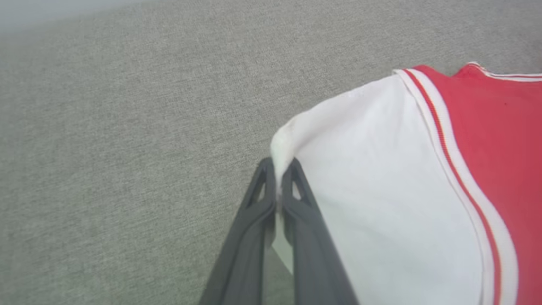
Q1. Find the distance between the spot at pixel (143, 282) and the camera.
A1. It's about 140 millimetres away.

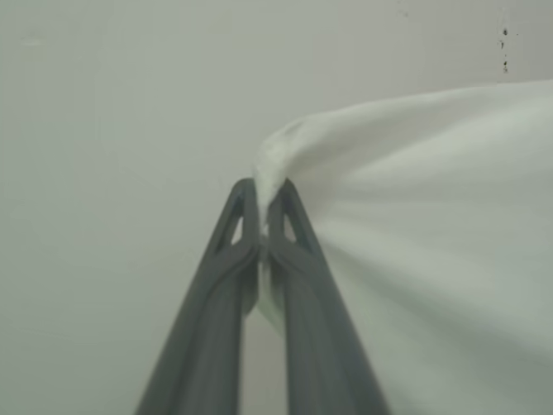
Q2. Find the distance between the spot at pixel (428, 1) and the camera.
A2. It's about 440 millimetres away.

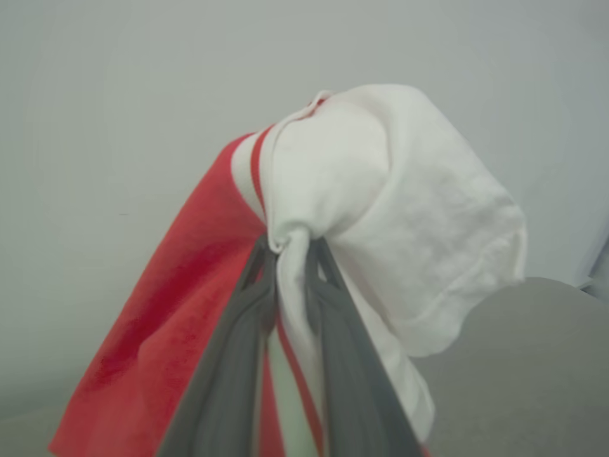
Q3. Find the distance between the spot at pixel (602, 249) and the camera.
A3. It's about 880 millimetres away.

